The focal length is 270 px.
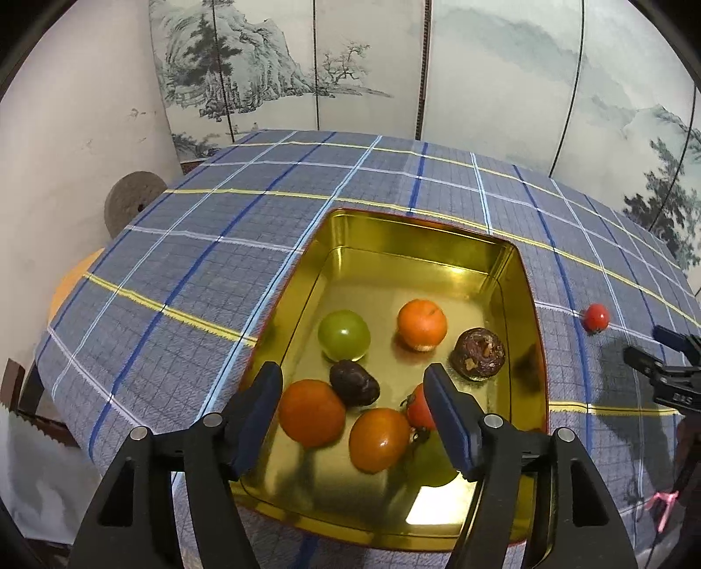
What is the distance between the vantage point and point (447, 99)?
0.637 m

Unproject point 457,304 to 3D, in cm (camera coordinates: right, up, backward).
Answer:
(9.4, -0.7, -22.6)

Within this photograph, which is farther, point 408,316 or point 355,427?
point 408,316

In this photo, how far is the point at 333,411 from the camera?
14.2 cm

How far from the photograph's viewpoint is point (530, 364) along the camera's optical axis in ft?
0.499

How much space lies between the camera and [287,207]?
325 millimetres

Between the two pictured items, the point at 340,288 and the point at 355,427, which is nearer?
the point at 355,427

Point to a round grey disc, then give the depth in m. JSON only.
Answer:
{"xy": [131, 203], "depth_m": 1.043}

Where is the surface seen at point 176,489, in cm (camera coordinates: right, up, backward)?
(-12.4, -13.6, -12.1)

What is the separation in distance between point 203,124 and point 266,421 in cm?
159.5

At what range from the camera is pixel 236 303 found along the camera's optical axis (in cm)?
22.8

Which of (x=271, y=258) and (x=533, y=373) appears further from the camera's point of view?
(x=271, y=258)

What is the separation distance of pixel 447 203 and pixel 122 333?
42.6 centimetres

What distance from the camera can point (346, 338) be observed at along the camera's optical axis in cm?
17.1

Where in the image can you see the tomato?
(596, 317)

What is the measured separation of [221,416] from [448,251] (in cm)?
22.9

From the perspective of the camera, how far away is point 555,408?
15.9cm

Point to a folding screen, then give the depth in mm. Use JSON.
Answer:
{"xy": [350, 65], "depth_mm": 714}

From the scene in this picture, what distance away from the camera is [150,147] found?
3.528 ft

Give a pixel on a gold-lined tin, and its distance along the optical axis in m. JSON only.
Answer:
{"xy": [521, 289], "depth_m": 0.187}

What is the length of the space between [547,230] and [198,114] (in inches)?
62.80
